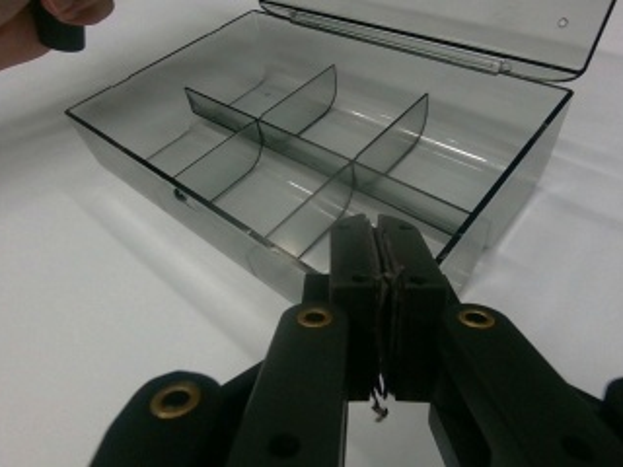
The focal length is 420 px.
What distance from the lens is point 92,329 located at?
0.569 ft

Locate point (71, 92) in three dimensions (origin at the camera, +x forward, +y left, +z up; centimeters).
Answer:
(31.3, 17.5, 10.3)

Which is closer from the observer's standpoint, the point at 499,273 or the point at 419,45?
the point at 499,273

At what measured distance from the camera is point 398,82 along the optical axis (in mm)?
211

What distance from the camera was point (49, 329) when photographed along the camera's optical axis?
177mm

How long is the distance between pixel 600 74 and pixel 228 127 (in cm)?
21.5

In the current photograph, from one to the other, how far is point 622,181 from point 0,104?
15.56 inches

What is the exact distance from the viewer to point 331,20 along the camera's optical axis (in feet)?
0.714

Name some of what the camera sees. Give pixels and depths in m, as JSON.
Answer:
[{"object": "box", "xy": [511, 183], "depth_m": 0.139}]

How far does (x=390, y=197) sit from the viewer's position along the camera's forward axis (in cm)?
17.5

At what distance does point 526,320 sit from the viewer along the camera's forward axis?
148 millimetres

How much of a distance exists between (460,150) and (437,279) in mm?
149

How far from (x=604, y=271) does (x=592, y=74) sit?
14.4 centimetres

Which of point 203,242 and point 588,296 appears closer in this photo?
point 588,296

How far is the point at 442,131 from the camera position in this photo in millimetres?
211

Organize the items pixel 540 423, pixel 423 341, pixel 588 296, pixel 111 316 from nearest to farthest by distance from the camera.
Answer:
pixel 540 423, pixel 423 341, pixel 588 296, pixel 111 316

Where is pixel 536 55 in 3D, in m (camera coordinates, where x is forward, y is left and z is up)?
(0.163, -0.089, 0.071)

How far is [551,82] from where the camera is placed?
0.162 meters
